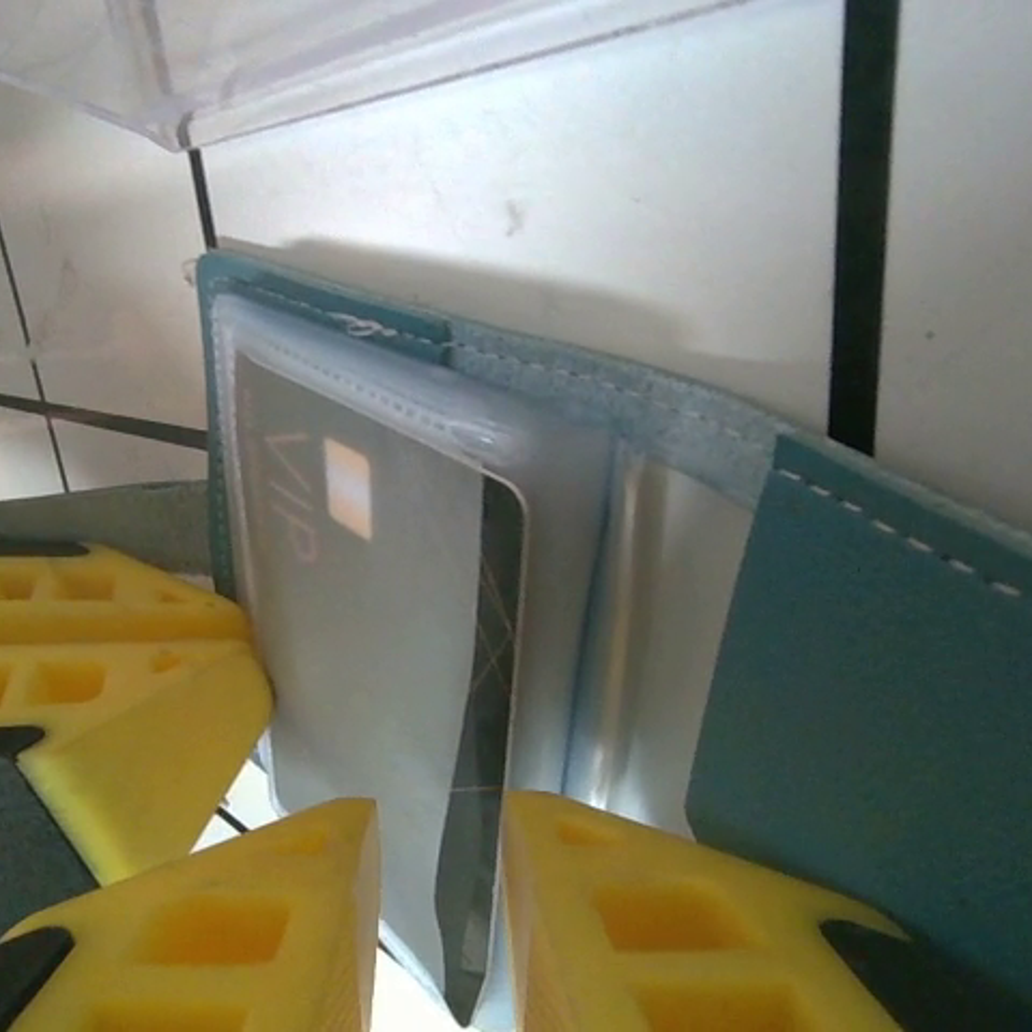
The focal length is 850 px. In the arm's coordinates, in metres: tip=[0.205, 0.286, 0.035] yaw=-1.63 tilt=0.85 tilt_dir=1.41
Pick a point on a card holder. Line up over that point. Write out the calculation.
Card holder: at (916, 650)
Going straight down, the gripper lands at: (496, 801)
Offset right in the image ≈ 0.038 m
Offset up in the image ≈ 0.034 m
Image right, in the arm's axes = (cos(yaw), sin(yaw)) = (cos(-1.63), sin(-1.63)) = (-0.059, -0.998)
Image up, in the arm's axes = (-sin(yaw), cos(yaw)) = (0.998, -0.059)
Move = offset right × image right + offset up × image up = 0.038 × (-0.059, -0.998) + 0.034 × (0.998, -0.059) = (0.032, -0.040) m
Goal = tip + move = (0.205, 0.286) + (0.032, -0.040) = (0.237, 0.246) m
Distance to move = √(0.032² + (-0.040)²) = 0.051 m
Lined up before the move (within 0.02 m)? 0.051 ≥ 0.02, so no
